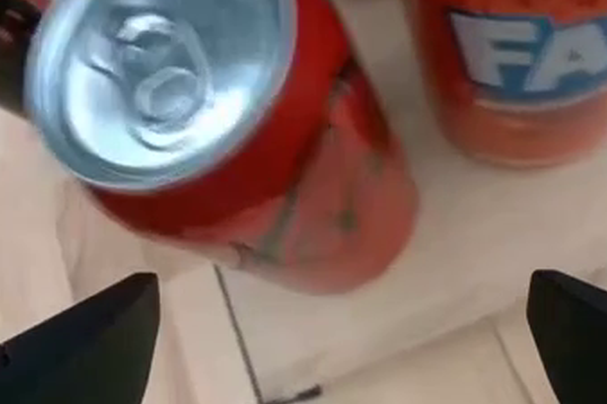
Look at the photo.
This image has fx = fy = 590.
[INFO] left or right from the jaws to the red can located at <211, 117>: left
[INFO] jaw tip to the orange Fanta can located at <552, 11> distance: 2.5 inches
[INFO] Up/down (gripper camera) from the gripper's centerline to the red can located at <211, 117>: up
